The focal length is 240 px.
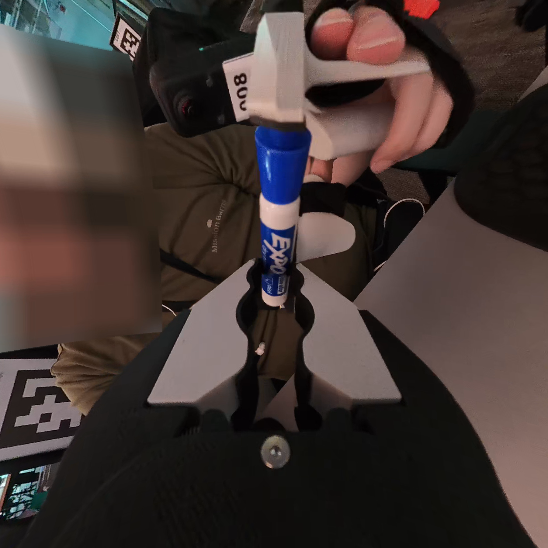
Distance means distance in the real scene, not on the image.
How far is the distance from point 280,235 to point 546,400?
214 millimetres

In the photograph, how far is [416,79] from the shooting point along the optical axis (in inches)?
4.80

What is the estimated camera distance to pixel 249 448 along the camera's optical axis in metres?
0.05

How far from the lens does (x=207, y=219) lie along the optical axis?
0.32 m

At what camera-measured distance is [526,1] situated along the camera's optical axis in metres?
0.80

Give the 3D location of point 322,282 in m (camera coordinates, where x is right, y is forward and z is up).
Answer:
(0.022, 0.109, -0.004)

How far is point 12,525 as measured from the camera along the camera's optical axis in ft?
4.61

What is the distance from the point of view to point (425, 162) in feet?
1.26

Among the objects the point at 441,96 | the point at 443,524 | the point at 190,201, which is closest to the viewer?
the point at 443,524

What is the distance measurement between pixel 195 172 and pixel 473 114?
1.316 ft

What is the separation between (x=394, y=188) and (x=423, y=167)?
84.2cm

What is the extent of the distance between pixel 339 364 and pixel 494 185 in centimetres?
23.2

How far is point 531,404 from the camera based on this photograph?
16.3 centimetres

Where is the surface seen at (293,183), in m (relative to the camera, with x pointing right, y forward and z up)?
(0.007, 0.085, 0.031)

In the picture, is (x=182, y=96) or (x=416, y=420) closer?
(x=416, y=420)

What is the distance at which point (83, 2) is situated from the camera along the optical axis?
397.6cm

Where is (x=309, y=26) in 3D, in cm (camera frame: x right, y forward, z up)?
(1.8, 12.4, 12.2)

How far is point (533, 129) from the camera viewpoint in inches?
7.60

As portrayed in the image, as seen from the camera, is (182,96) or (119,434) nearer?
(119,434)

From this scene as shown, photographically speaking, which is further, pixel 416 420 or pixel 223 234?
pixel 223 234

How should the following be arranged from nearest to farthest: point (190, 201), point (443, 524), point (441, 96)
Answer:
point (443, 524) < point (441, 96) < point (190, 201)

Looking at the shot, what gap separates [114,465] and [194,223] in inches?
11.58

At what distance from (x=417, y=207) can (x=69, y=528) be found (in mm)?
452
